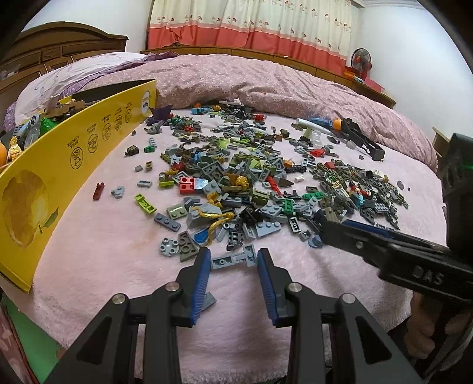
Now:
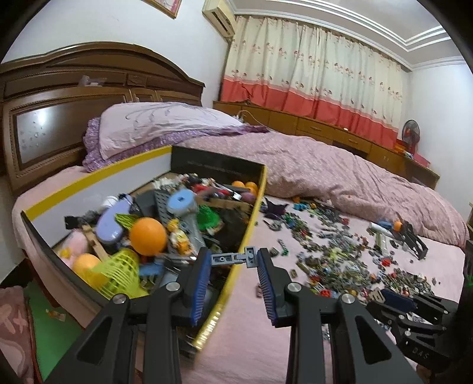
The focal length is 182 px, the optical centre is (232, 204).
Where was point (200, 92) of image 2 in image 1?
[123, 45]
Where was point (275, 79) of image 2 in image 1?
[205, 17]
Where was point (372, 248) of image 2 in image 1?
[296, 139]
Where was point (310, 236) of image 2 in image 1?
[199, 131]
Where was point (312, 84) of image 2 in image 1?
[246, 17]
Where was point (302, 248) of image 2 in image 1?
[179, 142]
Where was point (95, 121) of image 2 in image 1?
[12, 106]
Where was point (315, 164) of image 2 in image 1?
[222, 70]
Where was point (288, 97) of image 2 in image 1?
[220, 32]
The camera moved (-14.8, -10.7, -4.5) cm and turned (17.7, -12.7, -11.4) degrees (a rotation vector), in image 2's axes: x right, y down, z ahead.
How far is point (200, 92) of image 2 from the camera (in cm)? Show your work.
Match in image 1: (123, 45)
Lens distortion: too large to triangulate
Estimated depth ≈ 172.8 cm
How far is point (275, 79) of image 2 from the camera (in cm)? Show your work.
Match in image 1: (205, 17)
Lens distortion: too large to triangulate
Estimated depth ≈ 213.9 cm
